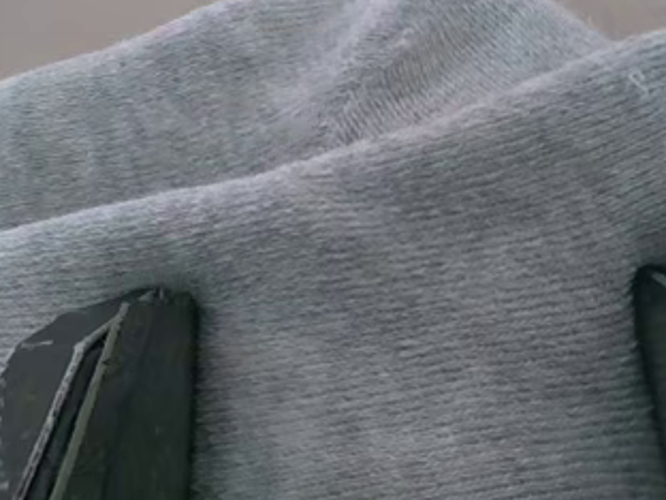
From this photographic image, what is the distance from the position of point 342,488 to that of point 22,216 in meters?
0.057

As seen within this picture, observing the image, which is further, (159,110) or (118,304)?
(159,110)

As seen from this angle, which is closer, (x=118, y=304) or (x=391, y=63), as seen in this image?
(x=118, y=304)

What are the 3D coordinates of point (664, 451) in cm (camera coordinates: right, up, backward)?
(3.6, -2.2, -9.0)

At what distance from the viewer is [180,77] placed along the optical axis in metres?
0.117

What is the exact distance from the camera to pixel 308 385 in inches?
3.69

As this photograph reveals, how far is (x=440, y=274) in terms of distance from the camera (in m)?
0.094

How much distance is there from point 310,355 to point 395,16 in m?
0.050

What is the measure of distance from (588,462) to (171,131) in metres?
0.067

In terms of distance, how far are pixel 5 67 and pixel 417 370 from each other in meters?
0.077

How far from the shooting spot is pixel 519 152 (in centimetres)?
9.5

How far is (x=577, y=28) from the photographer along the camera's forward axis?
0.114m

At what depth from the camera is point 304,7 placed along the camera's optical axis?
0.122m

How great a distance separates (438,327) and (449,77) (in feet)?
0.120

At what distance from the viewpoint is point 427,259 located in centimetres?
9.5

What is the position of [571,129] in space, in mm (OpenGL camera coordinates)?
(27, 14, -95)

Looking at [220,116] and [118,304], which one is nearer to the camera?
[118,304]

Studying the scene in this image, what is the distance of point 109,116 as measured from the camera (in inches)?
4.55

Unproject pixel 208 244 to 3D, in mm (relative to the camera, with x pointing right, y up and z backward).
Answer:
(-14, 1, -95)

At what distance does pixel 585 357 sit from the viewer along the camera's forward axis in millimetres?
93
